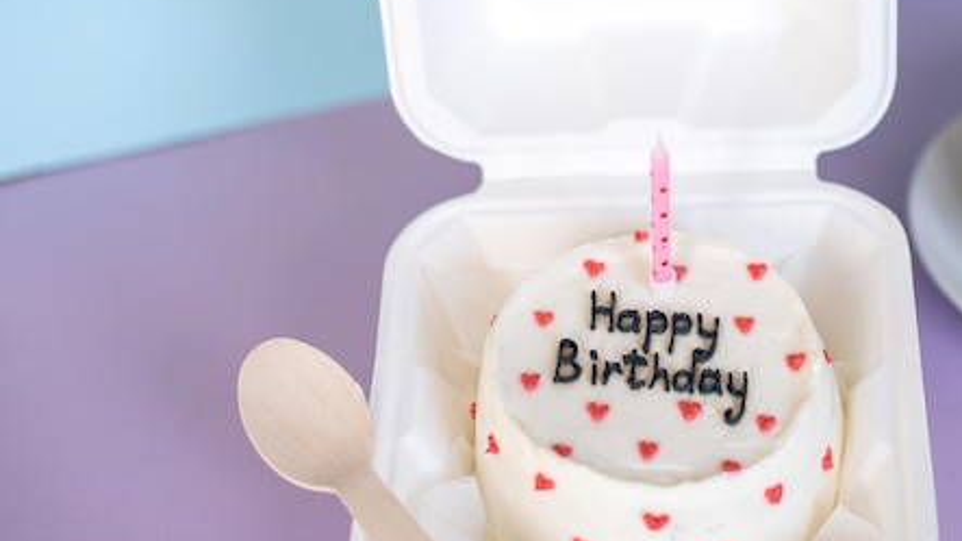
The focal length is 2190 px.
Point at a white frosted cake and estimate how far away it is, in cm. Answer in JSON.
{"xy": [656, 424], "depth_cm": 57.4}
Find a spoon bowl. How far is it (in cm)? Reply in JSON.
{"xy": [305, 416], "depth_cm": 58.2}
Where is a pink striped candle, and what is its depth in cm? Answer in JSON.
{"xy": [661, 220], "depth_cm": 58.8}
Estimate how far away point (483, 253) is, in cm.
64.7
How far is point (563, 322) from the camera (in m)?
0.602
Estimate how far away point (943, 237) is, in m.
0.688
